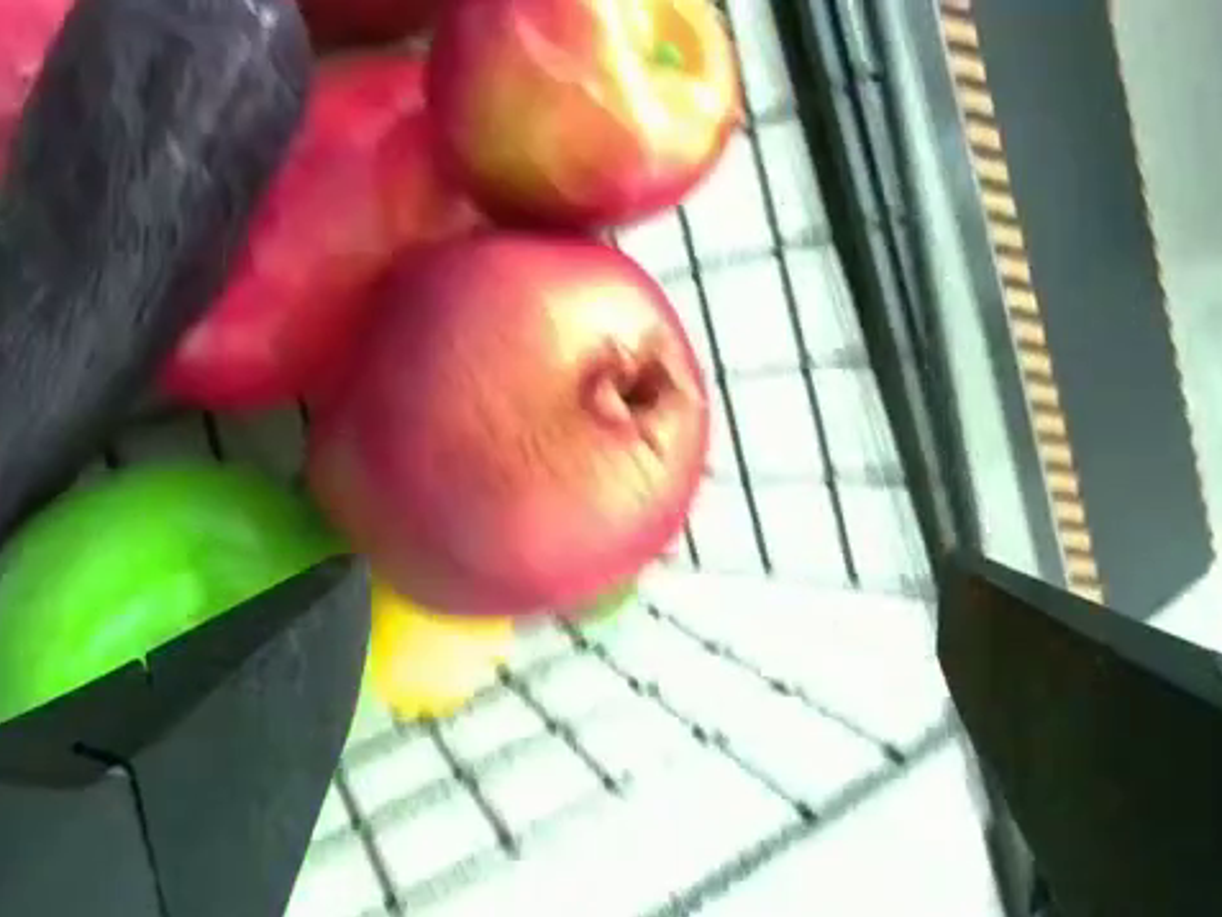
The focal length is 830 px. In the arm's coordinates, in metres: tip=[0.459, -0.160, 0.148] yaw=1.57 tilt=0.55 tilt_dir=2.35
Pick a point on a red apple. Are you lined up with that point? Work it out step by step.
Red apple: at (508, 462)
Spot straight below the gripper: (551, 566)
Gap right in the image: about -0.008 m
Gap up in the image: about 0.019 m
Image right, in the arm's axes = (cos(yaw), sin(yaw)) = (cos(1.57), sin(1.57)) = (0.001, 1.000)
Image up, in the arm's axes = (-sin(yaw), cos(yaw)) = (-1.000, 0.001)
Move = gap right * image right + gap up * image up = -0.008 * (0.001, 1.000) + 0.019 * (-1.000, 0.001) = (-0.019, -0.008) m
Target = tip + move = (0.459, -0.160) + (-0.019, -0.008) = (0.440, -0.168) m
Length of the move = sqrt((-0.019)^2 + (-0.008)^2) = 0.021 m
Lined up (within 0.02 m)? 0.021 >= 0.02, so no
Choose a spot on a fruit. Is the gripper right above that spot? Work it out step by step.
Fruit: at (582, 88)
Spot straight below the gripper: (551, 566)
Gap right in the image: about 0.006 m
Gap up in the image: about 0.088 m
Image right, in the arm's axes = (cos(yaw), sin(yaw)) = (cos(1.57), sin(1.57)) = (0.001, 1.000)
Image up, in the arm's axes = (-sin(yaw), cos(yaw)) = (-1.000, 0.001)
Move = gap right * image right + gap up * image up = 0.006 * (0.001, 1.000) + 0.088 * (-1.000, 0.001) = (-0.088, 0.006) m
Target = tip + move = (0.459, -0.160) + (-0.088, 0.006) = (0.371, -0.154) m
Length of the move = sqrt((-0.088)^2 + 0.006^2) = 0.088 m
Lined up (within 0.02 m)? 0.088 >= 0.02, so no
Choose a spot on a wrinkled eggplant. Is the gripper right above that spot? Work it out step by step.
Wrinkled eggplant: at (162, 116)
Spot straight below the gripper: (551, 566)
Gap right in the image: about -0.064 m
Gap up in the image: about 0.074 m
Image right, in the arm's axes = (cos(yaw), sin(yaw)) = (cos(1.57), sin(1.57)) = (0.001, 1.000)
Image up, in the arm's axes = (-sin(yaw), cos(yaw)) = (-1.000, 0.001)
Move = gap right * image right + gap up * image up = -0.064 * (0.001, 1.000) + 0.074 * (-1.000, 0.001) = (-0.074, -0.064) m
Target = tip + move = (0.459, -0.160) + (-0.074, -0.064) = (0.385, -0.224) m
Length of the move = sqrt((-0.074)^2 + (-0.064)^2) = 0.098 m
Lined up (within 0.02 m)? 0.098 >= 0.02, so no
